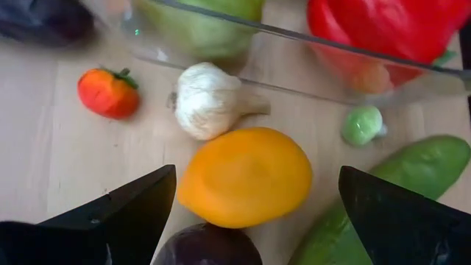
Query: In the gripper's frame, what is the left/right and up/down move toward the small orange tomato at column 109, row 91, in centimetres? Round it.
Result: 9 centimetres left, then 3 centimetres up.
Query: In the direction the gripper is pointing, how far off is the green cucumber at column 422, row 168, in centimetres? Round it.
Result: 3 centimetres.
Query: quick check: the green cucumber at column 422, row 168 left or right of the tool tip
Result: Right.
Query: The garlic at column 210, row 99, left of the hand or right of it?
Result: Left.
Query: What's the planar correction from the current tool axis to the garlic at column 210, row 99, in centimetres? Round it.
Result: 2 centimetres left, then 3 centimetres up.
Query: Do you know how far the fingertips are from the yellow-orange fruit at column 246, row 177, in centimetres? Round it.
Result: 1 centimetre.
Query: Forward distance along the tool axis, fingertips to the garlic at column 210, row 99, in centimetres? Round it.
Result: 3 centimetres.
